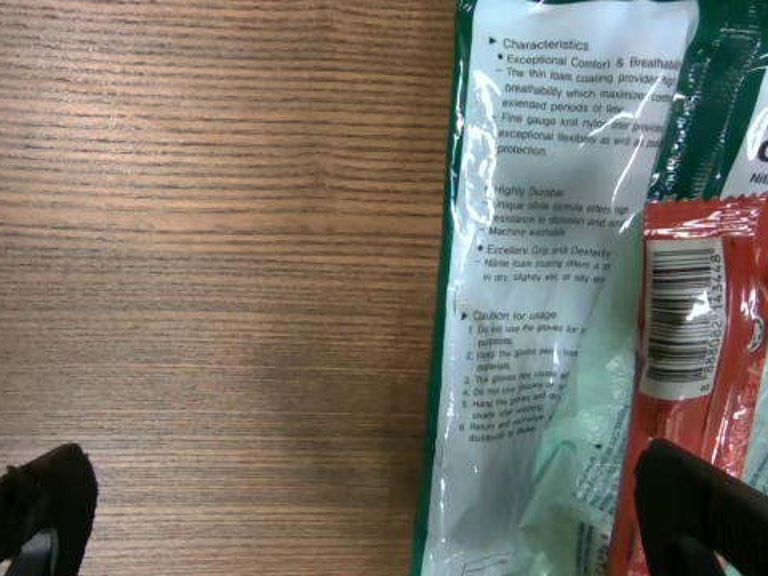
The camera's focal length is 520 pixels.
If this picture were rotated 180 degrees, would the package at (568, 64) end up to the left or right of the red pack?
=> Right
If a waterline drawn on the image rose steadily from its bottom edge, which of the package or the red pack would it reach first?
=> The red pack
To make the package bump the red pack by a sideways shove, should the shove go rightward or leftward, as the camera sees it?
=> Rightward
